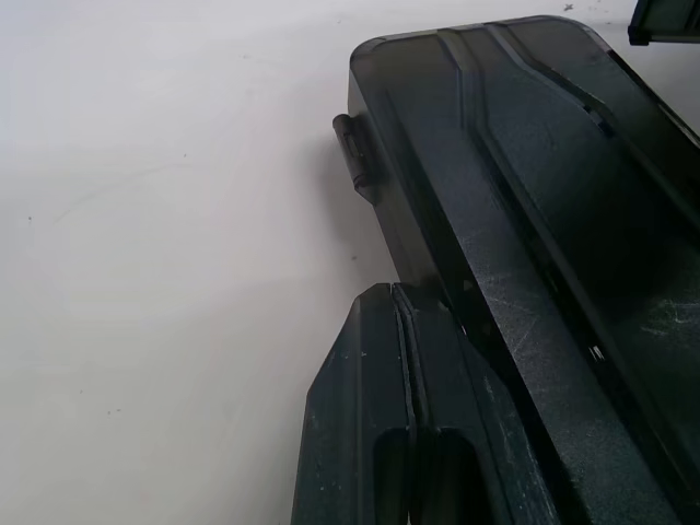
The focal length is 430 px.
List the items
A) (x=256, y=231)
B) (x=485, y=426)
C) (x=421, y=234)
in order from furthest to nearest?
(x=256, y=231), (x=421, y=234), (x=485, y=426)

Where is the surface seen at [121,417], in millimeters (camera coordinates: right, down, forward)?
(-51, 34, 95)

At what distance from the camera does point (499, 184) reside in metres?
0.09

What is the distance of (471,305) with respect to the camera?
8.0cm

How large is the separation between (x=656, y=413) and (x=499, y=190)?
4.9 cm

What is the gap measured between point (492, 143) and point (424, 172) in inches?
0.72

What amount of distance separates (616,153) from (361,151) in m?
0.06

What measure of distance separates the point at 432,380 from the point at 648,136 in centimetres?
8.7

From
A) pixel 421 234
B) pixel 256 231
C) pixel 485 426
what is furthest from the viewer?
pixel 256 231

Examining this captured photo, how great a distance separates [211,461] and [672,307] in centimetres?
9.5

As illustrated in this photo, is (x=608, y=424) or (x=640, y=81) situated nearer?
(x=608, y=424)

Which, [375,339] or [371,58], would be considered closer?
[375,339]

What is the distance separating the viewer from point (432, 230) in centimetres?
8.8

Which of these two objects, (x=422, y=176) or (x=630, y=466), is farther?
(x=422, y=176)

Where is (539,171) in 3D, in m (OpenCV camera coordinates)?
(0.042, -0.020, 0.095)

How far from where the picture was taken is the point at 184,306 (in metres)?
0.11

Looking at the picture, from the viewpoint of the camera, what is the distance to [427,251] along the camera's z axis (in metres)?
0.09

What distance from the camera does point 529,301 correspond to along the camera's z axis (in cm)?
7.7

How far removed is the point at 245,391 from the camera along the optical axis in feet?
0.32

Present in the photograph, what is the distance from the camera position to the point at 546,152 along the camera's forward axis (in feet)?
0.32

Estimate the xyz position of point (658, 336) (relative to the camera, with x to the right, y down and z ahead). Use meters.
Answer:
(0.054, 0.013, 0.075)

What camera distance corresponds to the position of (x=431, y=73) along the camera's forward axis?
0.11 m
